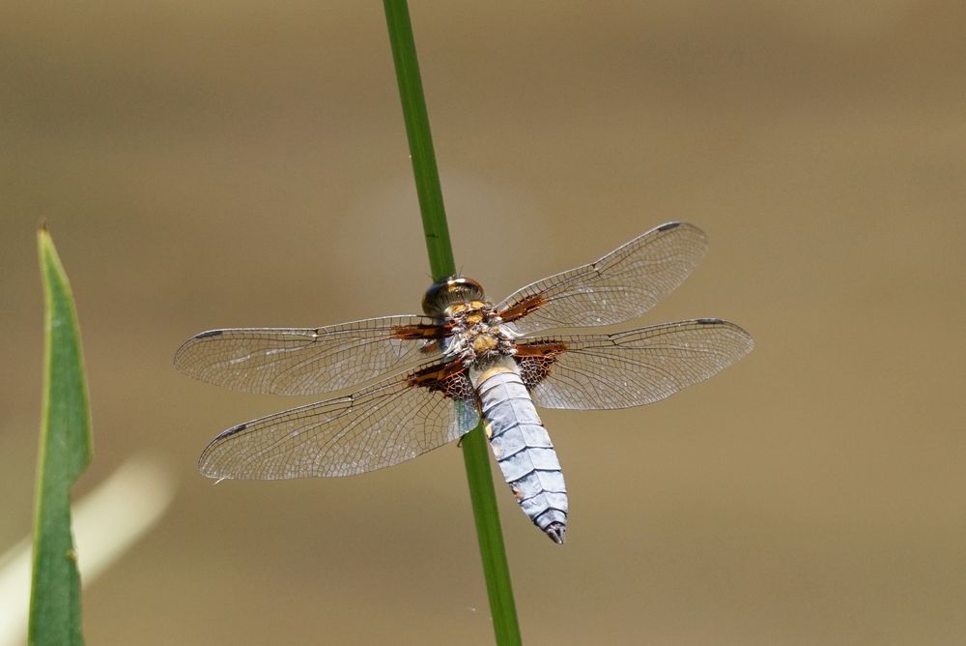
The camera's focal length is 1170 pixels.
The length of the dragonfly is what? [m]
=> 0.071
depth of the dragonfly
[m]
=> 0.151
